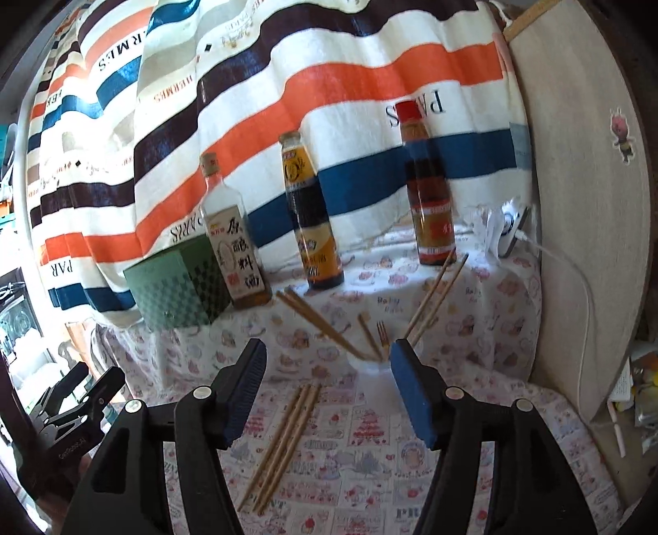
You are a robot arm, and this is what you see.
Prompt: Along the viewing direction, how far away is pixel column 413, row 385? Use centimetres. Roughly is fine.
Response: 8 cm

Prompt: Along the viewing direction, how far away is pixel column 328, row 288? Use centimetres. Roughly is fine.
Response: 39 cm

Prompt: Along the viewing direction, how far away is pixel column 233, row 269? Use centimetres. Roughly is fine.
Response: 37 cm

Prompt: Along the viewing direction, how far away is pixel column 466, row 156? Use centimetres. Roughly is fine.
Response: 27 cm

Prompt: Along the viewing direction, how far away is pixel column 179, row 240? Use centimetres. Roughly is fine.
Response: 46 cm

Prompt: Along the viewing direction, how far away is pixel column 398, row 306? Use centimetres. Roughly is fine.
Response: 34 cm

